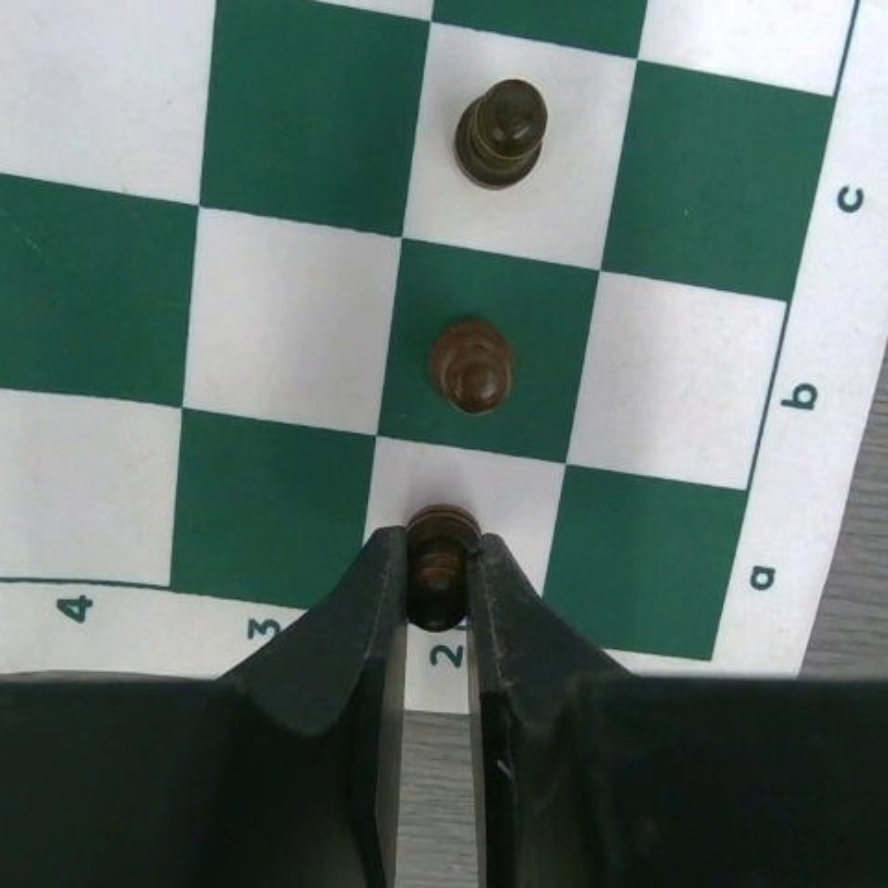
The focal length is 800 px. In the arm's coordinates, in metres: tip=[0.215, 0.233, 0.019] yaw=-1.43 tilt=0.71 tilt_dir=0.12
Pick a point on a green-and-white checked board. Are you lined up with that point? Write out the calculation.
Green-and-white checked board: at (93, 239)
Spot straight below the gripper: (434, 550)
Error right in the image: about -0.062 m
Error up in the image: about 0.056 m
Image right, in the arm's axes = (cos(yaw), sin(yaw)) = (cos(-1.43), sin(-1.43)) = (0.140, -0.990)
Image up, in the arm's axes = (-sin(yaw), cos(yaw)) = (0.990, 0.140)
Move = error right * image right + error up * image up = -0.062 * (0.140, -0.990) + 0.056 * (0.990, 0.140) = (0.047, 0.069) m
New position = tip + move = (0.215, 0.233) + (0.047, 0.069) = (0.262, 0.302) m
Distance to move = sqrt(0.047^2 + 0.069^2) = 0.083 m
Lined up (within 0.02 m)? 0.083 >= 0.02, so no
